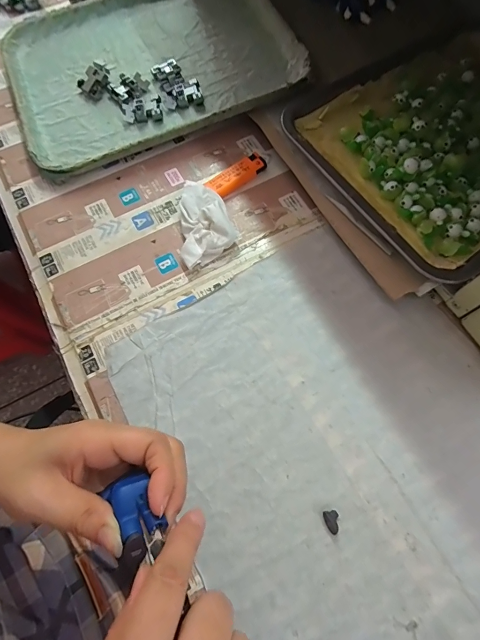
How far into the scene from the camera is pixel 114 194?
15.28 inches

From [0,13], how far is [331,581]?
0.774 meters

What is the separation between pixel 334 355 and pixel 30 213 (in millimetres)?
357

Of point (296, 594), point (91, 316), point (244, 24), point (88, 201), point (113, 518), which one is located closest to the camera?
point (113, 518)

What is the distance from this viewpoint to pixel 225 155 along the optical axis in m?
0.411

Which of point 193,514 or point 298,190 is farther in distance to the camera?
point 298,190

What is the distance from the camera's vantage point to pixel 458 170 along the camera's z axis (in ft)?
1.134

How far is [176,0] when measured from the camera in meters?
0.475

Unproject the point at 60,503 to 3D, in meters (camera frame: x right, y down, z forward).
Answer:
(-0.094, 0.096, 0.181)

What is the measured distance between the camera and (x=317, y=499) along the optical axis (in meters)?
0.284

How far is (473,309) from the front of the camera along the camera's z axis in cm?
31.1

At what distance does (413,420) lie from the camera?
30.3 cm

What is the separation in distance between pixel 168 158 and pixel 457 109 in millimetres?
328

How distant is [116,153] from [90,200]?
0.192 feet

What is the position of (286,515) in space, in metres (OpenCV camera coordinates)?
(0.038, 0.158, 0.280)

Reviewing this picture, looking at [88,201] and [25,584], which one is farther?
[88,201]

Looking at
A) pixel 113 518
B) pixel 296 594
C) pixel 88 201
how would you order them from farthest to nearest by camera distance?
1. pixel 88 201
2. pixel 296 594
3. pixel 113 518

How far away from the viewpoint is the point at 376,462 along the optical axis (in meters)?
0.294

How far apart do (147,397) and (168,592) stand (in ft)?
0.588

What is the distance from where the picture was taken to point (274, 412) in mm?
307

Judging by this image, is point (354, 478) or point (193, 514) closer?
point (193, 514)

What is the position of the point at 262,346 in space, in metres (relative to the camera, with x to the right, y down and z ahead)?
(0.021, 0.025, 0.330)

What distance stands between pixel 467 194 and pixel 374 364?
0.634 feet
